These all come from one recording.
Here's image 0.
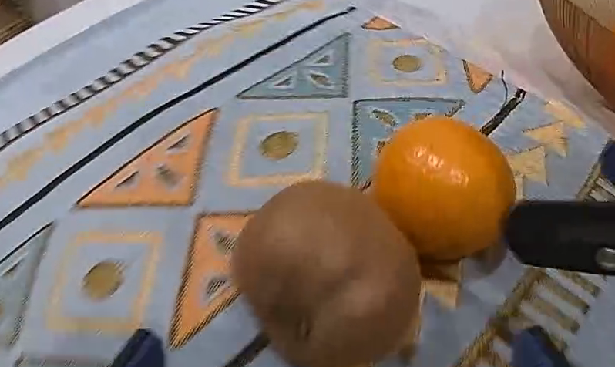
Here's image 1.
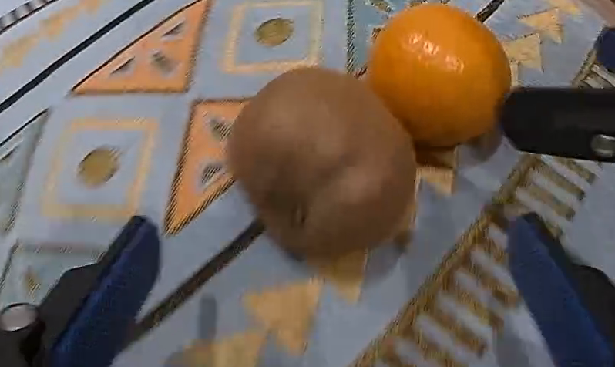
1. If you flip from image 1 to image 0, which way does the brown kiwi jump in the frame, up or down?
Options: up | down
down
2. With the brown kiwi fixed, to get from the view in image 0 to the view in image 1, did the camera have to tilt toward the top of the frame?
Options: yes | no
no
